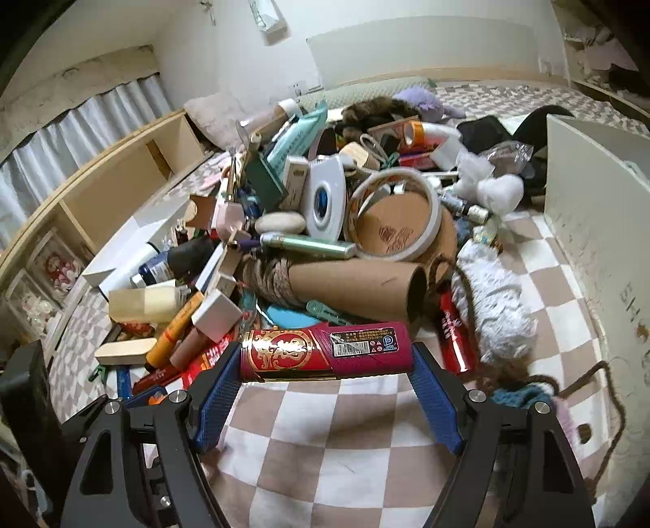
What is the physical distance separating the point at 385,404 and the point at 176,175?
128.3 cm

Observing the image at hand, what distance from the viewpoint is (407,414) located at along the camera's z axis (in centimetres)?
12.8

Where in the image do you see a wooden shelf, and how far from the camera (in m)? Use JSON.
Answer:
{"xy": [122, 195], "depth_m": 0.776}

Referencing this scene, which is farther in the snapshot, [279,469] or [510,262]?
[510,262]

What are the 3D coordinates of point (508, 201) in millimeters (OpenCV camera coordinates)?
(143, -62, 154)

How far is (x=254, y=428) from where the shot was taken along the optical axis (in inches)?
5.89

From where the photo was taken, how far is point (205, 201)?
0.288m

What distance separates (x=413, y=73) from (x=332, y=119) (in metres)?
0.879

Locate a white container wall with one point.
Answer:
(601, 244)

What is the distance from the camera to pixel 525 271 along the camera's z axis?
0.158m

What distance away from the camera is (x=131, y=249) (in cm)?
52.6

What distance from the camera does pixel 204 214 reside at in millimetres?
288

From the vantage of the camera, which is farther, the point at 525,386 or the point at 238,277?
the point at 238,277

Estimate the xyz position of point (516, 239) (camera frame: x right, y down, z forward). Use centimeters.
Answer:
(17.7, -3.8, 18.4)

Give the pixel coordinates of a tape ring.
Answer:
(392, 219)

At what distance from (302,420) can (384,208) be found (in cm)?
18.1

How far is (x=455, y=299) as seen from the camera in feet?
0.472

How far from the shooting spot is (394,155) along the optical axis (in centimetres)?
31.4

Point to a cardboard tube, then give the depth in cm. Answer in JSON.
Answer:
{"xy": [358, 288], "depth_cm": 16.2}

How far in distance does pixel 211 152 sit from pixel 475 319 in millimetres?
1239

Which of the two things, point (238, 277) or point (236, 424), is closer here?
point (236, 424)
